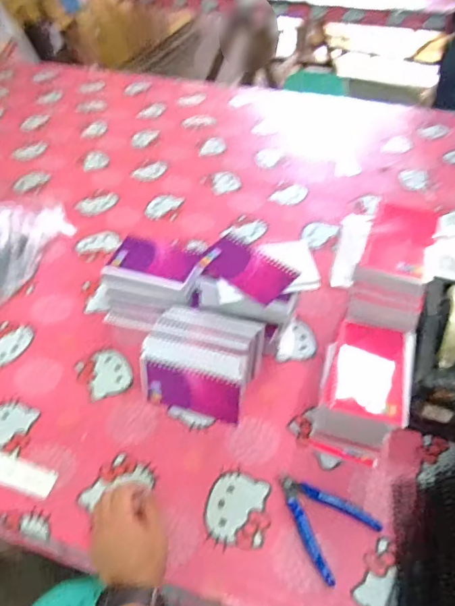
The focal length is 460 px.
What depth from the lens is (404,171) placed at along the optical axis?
1.00m

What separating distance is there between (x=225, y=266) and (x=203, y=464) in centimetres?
25.8

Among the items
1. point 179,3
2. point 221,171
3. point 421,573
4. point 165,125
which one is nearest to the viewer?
point 421,573

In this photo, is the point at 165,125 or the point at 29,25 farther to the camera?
the point at 29,25

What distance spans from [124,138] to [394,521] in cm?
100.2

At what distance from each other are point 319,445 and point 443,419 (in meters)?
0.15

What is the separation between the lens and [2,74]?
1.45 m

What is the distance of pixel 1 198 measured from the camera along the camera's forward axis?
0.93 metres

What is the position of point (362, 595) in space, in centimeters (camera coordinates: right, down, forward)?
(13.8, 29.9, 47.0)

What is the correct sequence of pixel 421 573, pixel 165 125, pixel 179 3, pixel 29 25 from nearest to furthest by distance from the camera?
pixel 421 573 < pixel 165 125 < pixel 29 25 < pixel 179 3

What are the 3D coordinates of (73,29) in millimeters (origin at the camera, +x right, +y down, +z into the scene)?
(-621, -1101, 1849)

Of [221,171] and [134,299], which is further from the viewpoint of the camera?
[221,171]

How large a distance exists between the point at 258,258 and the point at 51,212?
1.550 feet

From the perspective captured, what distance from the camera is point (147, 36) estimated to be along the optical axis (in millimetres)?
2246

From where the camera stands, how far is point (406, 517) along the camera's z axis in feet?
1.68

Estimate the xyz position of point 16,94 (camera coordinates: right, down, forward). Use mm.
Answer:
(-615, -609, 1339)

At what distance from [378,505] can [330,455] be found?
76 mm

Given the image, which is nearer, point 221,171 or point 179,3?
point 221,171

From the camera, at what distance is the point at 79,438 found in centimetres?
59.8

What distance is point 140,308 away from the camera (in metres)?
0.69

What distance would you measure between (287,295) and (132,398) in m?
0.25

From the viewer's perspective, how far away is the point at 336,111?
118.5 cm

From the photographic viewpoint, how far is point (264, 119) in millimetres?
1174
